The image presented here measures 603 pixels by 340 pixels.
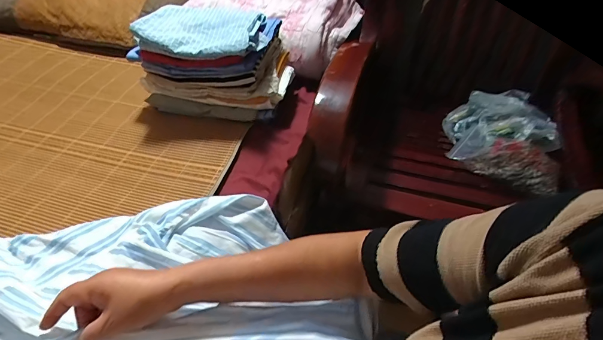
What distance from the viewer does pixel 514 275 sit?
23.6 centimetres

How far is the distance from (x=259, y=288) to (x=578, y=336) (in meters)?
0.291

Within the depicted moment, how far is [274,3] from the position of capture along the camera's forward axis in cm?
89.1

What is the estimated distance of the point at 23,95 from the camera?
827 mm

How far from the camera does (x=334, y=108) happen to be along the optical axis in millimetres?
629

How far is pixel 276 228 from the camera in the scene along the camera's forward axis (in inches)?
23.27

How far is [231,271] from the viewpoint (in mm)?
377

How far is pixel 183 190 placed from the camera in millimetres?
614

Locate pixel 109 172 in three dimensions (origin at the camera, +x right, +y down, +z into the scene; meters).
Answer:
(-0.374, 0.004, 0.651)

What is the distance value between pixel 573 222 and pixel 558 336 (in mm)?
71

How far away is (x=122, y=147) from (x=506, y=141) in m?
0.858

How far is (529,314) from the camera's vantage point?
0.726 ft

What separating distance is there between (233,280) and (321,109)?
1.157 feet

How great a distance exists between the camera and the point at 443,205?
729 mm

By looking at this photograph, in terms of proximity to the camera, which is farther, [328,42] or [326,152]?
[328,42]

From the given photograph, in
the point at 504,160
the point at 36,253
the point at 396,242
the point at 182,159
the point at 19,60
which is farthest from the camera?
the point at 19,60

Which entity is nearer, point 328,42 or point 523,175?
point 523,175

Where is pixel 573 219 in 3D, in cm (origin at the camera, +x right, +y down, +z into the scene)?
(17.7, 3.2, 21.9)

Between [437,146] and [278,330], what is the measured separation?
672 mm

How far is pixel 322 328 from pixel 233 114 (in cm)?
49.2

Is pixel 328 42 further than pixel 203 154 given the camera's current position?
Yes

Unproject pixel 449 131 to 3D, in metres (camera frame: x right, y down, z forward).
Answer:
(0.400, -0.103, 0.904)

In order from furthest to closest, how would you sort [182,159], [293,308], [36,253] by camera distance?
[182,159]
[36,253]
[293,308]
